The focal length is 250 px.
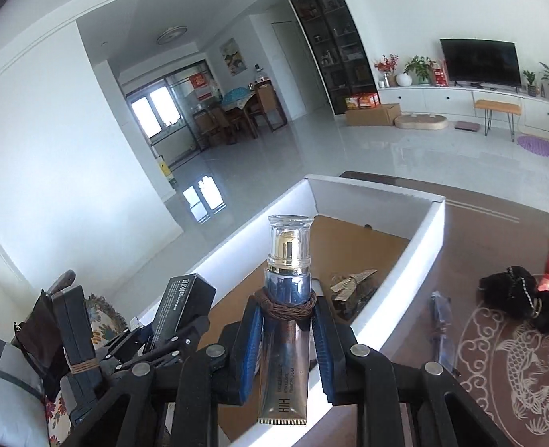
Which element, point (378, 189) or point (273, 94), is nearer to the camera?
point (378, 189)

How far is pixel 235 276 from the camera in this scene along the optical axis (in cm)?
47.4

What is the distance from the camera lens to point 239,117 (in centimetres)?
425.8

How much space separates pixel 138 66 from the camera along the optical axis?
12.753 ft

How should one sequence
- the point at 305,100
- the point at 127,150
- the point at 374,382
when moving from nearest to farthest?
the point at 374,382 → the point at 127,150 → the point at 305,100

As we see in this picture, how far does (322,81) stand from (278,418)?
3818mm

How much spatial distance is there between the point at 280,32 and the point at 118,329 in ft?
16.455

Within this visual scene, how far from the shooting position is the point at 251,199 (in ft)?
7.318

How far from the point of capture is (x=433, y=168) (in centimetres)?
152.5

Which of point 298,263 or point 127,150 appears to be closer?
point 298,263

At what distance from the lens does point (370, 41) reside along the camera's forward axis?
227.3cm

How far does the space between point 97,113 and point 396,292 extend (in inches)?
84.61

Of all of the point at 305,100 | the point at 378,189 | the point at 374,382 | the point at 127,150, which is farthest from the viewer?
the point at 305,100

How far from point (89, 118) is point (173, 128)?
3.879 m

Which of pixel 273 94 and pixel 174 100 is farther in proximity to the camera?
pixel 174 100

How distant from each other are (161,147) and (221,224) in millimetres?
3911

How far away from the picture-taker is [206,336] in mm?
405

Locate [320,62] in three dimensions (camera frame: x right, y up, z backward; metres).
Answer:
(0.627, 2.311, -2.947)

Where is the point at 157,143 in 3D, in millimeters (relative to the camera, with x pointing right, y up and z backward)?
(-2577, 1797, -4812)

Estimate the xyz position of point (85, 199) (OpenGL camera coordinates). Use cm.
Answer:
(-149.2, 21.5, -152.0)

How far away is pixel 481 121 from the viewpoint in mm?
1714

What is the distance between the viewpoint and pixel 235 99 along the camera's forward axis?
3.951 m

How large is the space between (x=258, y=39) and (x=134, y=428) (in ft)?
16.045
